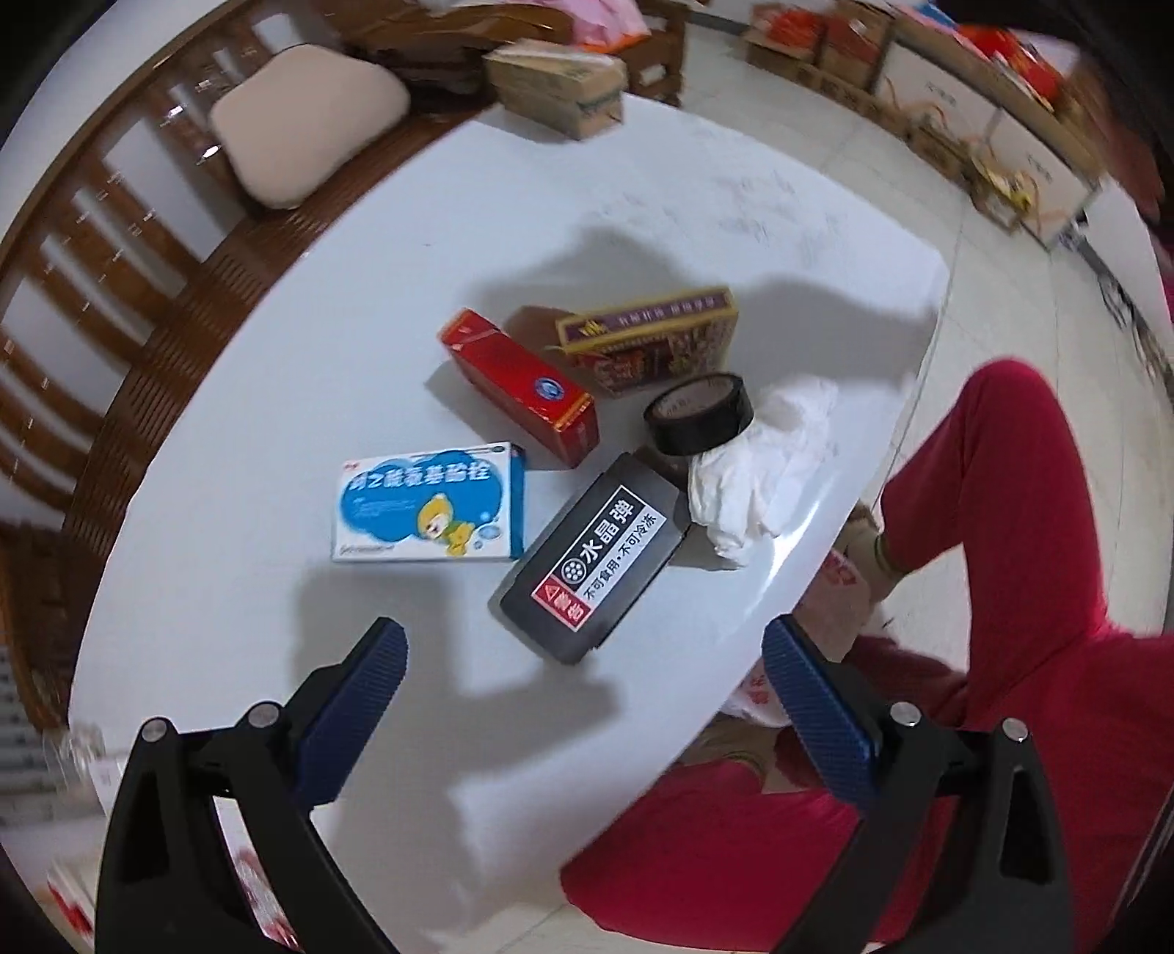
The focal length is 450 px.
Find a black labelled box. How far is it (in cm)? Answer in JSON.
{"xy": [595, 558], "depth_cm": 20.8}
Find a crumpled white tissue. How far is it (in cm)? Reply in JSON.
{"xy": [764, 463], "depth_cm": 20.9}
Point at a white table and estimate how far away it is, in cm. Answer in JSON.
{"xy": [294, 661], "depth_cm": 23.3}
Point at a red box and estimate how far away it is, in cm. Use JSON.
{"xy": [518, 386], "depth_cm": 20.2}
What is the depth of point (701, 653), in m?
0.221
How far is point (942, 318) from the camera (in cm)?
81.6
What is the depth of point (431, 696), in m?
0.224
